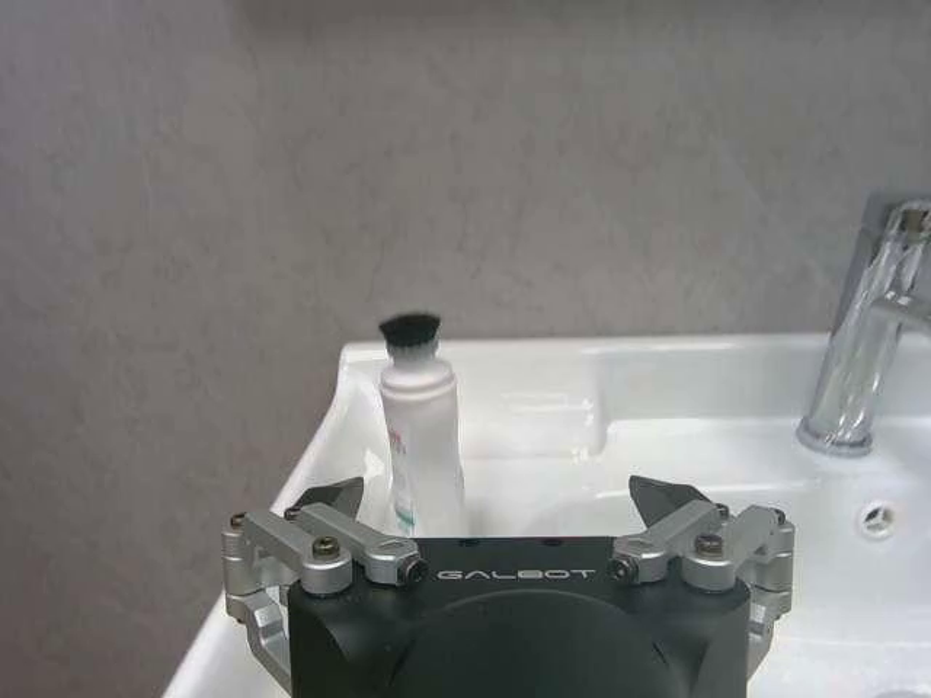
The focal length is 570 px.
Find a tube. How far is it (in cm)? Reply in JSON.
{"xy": [421, 435], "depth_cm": 28.3}
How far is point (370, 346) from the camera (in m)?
0.48
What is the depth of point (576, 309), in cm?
47.4
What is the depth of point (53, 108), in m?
0.42
